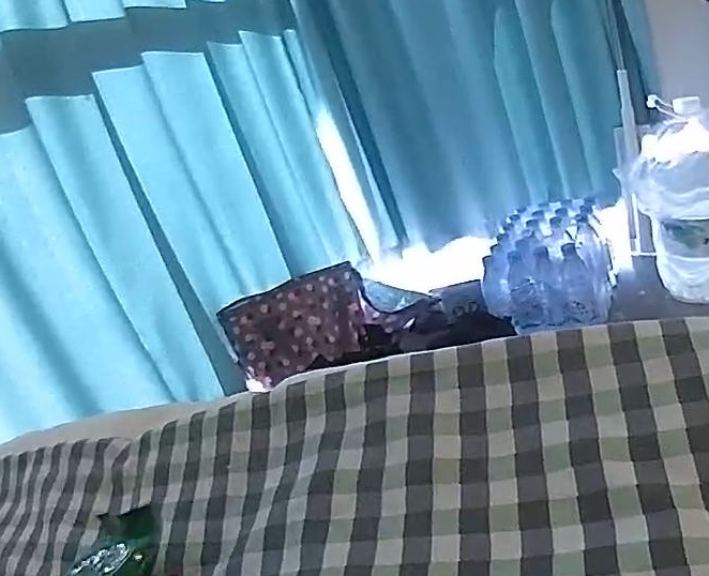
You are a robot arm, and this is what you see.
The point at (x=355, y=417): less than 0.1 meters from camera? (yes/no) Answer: No.
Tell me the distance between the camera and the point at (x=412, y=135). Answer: The camera is 1.90 meters from the point at (x=412, y=135).
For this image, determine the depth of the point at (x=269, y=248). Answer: That's 1.70 meters.
